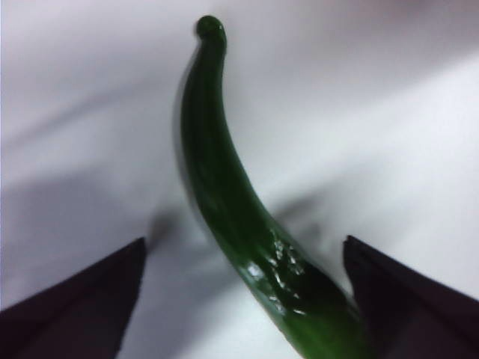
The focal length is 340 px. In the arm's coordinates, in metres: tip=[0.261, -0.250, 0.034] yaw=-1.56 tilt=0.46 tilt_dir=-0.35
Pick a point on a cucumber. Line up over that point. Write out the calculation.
Cucumber: at (240, 224)
Spot straight below the gripper: (244, 248)
Error right in the picture ≈ -0.004 m
Error up in the picture ≈ 0.010 m
Picture right, in the arm's axes = (cos(yaw), sin(yaw)) = (cos(-1.56), sin(-1.56)) = (0.011, -1.000)
Picture up, in the arm's axes = (-sin(yaw), cos(yaw)) = (1.000, 0.011)
Move = error right × picture right + error up × picture up = -0.004 × (0.011, -1.000) + 0.010 × (1.000, 0.011) = (0.010, 0.004) m
New position = tip + move = (0.261, -0.250) + (0.010, 0.004) = (0.271, -0.246) m
Length of the move = √(0.010² + 0.004²) = 0.011 m
Lined up already (within 0.02 m)? 0.011 < 0.02, so yes
